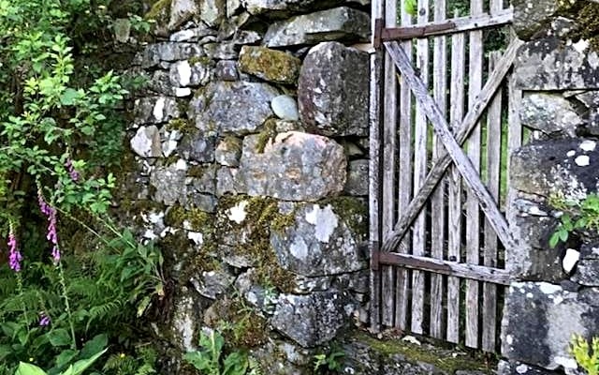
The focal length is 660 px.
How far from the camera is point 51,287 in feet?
15.1

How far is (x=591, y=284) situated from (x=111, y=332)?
3.14 m

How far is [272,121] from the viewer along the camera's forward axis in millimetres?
3561

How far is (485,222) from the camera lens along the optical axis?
3020mm

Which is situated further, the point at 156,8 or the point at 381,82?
the point at 156,8

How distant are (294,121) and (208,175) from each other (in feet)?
2.39

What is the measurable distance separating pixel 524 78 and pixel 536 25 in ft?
0.56

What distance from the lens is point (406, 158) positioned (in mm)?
3324

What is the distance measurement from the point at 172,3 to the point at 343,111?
1546mm

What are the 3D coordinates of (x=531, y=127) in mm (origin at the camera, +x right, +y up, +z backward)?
(768, 197, -2193)

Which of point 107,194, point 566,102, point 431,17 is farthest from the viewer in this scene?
point 107,194

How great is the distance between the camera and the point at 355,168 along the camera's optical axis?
3484 mm

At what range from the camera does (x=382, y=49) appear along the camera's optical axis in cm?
338

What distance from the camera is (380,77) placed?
3.41 meters

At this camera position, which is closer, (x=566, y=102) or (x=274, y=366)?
(x=566, y=102)

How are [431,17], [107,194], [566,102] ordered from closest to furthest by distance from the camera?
[566,102]
[431,17]
[107,194]

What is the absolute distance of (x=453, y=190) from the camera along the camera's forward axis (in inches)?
123

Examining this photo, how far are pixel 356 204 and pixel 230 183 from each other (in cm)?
77

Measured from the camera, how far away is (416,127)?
3.28 m

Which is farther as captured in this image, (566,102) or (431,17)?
(431,17)

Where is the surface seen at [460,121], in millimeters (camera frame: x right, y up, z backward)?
(748, 306, -3066)

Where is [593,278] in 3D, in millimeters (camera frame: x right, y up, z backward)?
(900, -279, -2023)

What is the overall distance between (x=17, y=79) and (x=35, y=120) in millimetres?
939
